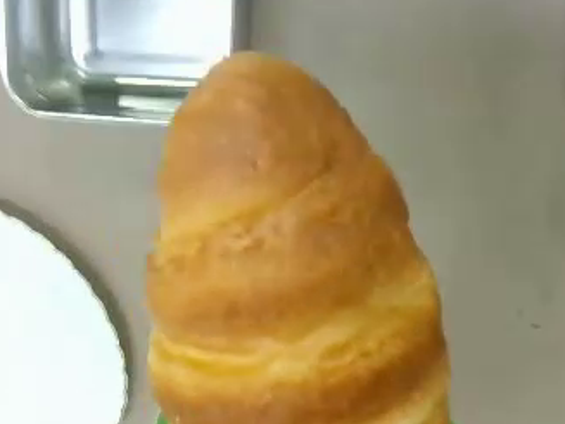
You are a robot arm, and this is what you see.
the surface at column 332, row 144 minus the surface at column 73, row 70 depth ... -25 cm.
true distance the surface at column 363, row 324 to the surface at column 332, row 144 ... 3 cm.
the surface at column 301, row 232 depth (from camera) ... 9 cm.
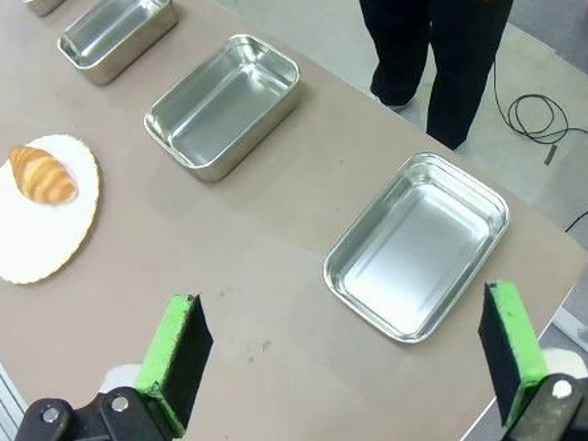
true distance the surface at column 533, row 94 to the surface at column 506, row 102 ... 12 cm.
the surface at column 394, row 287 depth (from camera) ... 50 cm.
